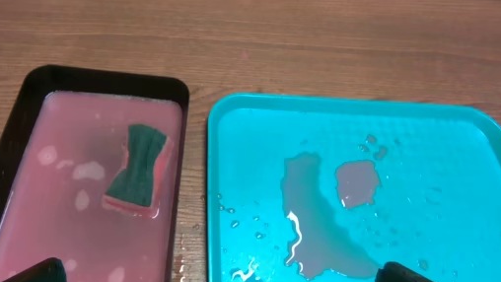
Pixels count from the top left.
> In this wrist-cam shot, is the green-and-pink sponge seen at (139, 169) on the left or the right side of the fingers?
left
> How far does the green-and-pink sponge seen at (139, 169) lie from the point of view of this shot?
about 13.2 inches
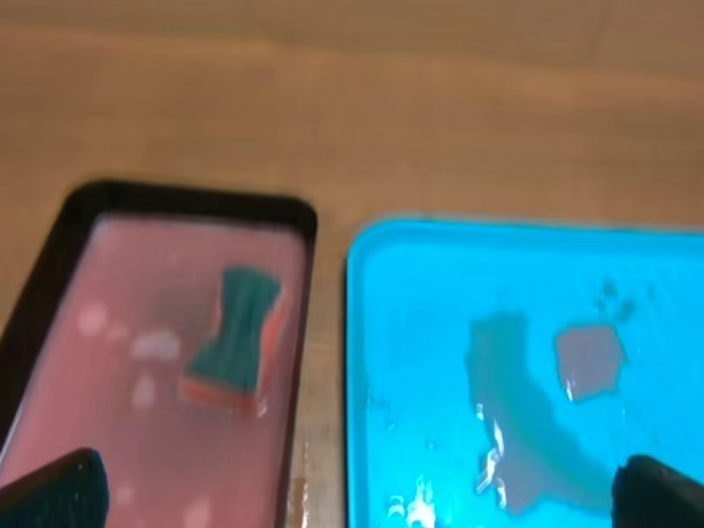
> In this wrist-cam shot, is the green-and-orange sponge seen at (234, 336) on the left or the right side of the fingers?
left
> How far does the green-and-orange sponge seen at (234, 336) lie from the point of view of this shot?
about 13.6 inches
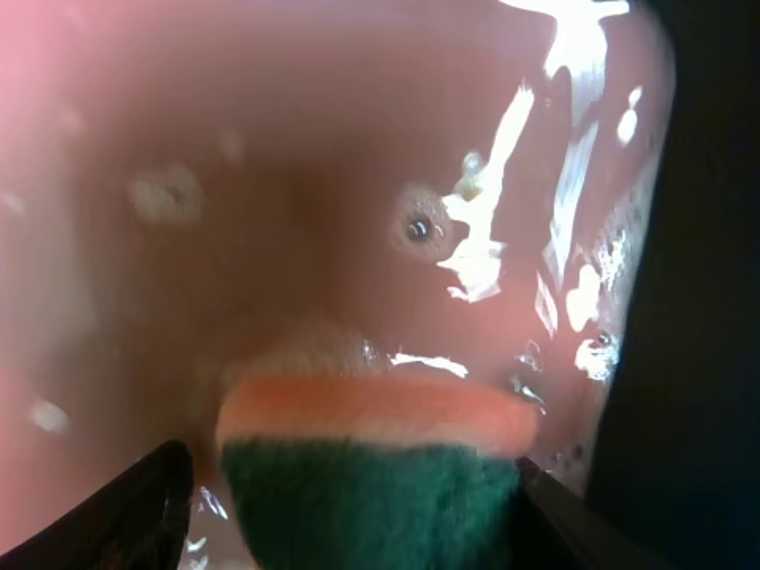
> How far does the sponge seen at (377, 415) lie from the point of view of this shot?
about 3.0 inches
